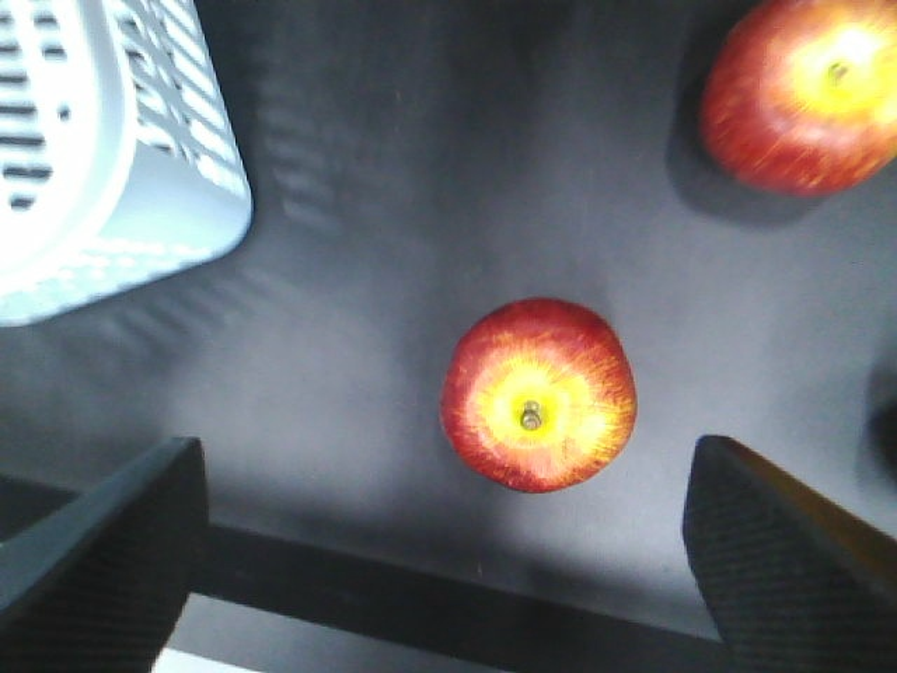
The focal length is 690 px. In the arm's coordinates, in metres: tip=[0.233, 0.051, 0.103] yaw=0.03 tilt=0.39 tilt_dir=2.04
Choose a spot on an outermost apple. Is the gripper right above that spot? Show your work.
Outermost apple: pixel (537, 410)
Going straight down, the gripper lands at: (504, 398)
Gap right in the image ≈ 0.012 m
Gap up in the image ≈ -0.004 m
Image right, in the arm's axes = (cos(yaw), sin(yaw)) = (cos(0.03), sin(0.03)) = (1.000, 0.030)
Image up, in the arm's axes = (-sin(yaw), cos(yaw)) = (-0.030, 1.000)
Move = gap right × image right + gap up × image up = 0.012 × (1.000, 0.030) + (-0.004) × (-0.030, 1.000) = (0.012, -0.004) m
Target = tip + move = (0.233, 0.051) + (0.012, -0.004) = (0.245, 0.047) m
Distance to move = √(0.012² + (-0.004)²) = 0.013 m
Lined up (within 0.02 m)? 0.013 < 0.02, so yes
